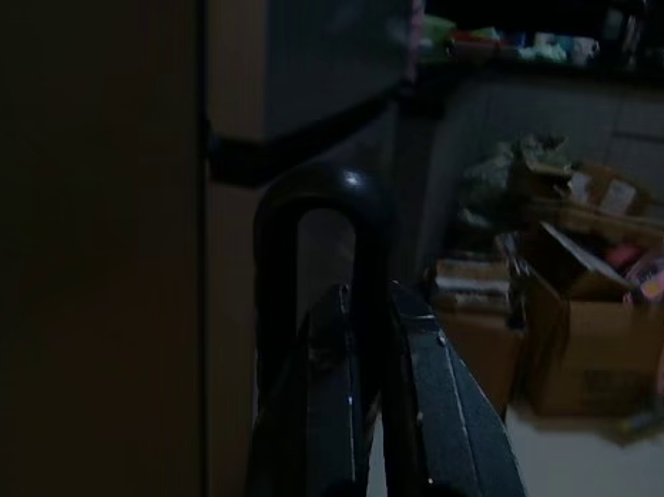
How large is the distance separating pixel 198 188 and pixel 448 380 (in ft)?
1.49

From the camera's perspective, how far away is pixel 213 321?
0.54m

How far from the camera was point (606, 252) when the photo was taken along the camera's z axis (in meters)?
1.38

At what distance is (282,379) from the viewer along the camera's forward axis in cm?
8.6

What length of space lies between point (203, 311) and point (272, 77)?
22.3 cm

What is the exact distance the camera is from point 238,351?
1.783ft

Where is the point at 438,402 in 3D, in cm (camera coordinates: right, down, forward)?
(1.3, 1.9, 7.3)

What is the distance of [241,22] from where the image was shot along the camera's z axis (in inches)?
17.77

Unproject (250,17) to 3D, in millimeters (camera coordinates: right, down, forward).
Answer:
(-65, -183, 450)

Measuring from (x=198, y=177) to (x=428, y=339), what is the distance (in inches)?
17.45

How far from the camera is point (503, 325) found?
1.23m

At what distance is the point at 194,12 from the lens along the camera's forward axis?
452mm

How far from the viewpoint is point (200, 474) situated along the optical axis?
61.2cm

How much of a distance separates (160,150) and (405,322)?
452 millimetres

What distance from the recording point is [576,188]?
1432 millimetres

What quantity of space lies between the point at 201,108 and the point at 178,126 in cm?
2.4

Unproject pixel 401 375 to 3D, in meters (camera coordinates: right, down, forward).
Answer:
(0.010, 0.017, 0.080)
